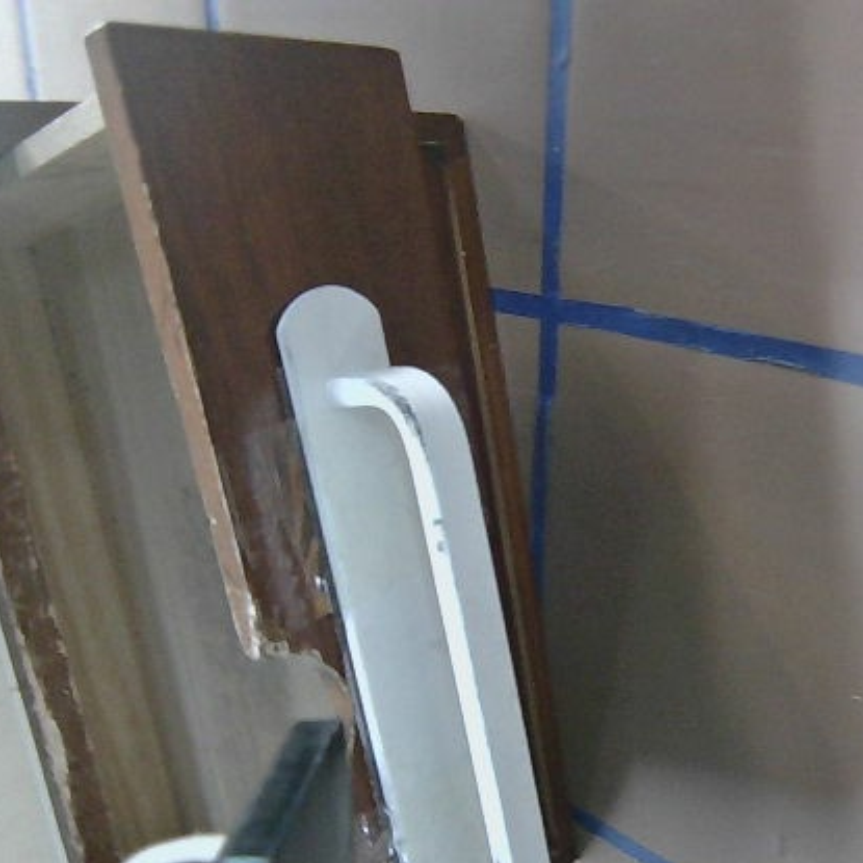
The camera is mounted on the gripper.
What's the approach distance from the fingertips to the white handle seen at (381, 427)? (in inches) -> 3.3 in
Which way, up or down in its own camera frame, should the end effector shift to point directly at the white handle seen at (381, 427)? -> up
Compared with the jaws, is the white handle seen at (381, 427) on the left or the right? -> left
